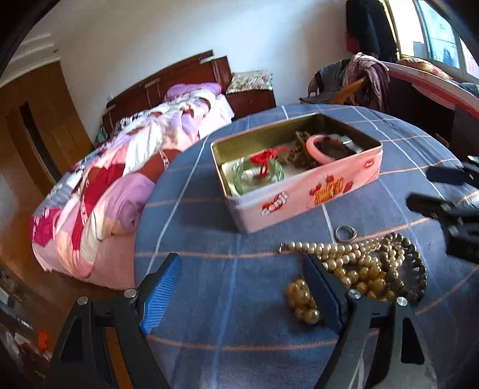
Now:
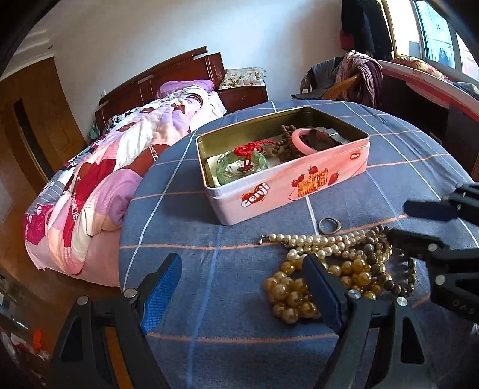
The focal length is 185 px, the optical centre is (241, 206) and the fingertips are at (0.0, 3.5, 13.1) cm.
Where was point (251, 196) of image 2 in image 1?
[270, 205]
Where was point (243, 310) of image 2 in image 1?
[265, 317]
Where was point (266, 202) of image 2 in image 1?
[284, 210]
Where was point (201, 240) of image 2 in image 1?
[220, 248]
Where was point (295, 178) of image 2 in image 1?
[313, 187]
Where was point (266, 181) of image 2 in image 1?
[285, 190]
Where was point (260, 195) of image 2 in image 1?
[279, 204]
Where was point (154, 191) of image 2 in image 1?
[168, 197]
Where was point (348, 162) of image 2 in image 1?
[362, 171]
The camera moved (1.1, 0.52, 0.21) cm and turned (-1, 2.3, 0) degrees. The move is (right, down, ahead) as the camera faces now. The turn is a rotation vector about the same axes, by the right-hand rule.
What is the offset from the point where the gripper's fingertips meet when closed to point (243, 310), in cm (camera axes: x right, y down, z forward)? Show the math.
Same point in image 1: (265, 317)
Lens distortion: too large to triangulate
Depth ≈ 11.2 cm
Right of the camera ≈ 0.2 cm
Down from the camera ≈ 7.1 cm
Offset = (right, down, depth) - fingertips = (0.2, 7.1, 11.2) - (0.0, 3.5, 13.1) = (0.2, 3.6, -1.9) cm
Between the fingers? no
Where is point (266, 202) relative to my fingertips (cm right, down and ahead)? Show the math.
Same point in image 1: (284, 210)
Lens distortion: too large to triangulate
Depth ≈ 17.4 cm
Right of the camera = (x - centre x) * depth / focal length = (266 - 241) * 17.4 / 185 = 2.4 cm
Down from the camera = (y - centre y) * depth / focal length = (202 - 206) * 17.4 / 185 = -0.4 cm
Offset = (right, down, depth) - fingertips = (2.4, -0.4, 17.4) - (0.0, 3.5, 13.1) = (2.4, -3.9, 4.3) cm
Between the fingers? no
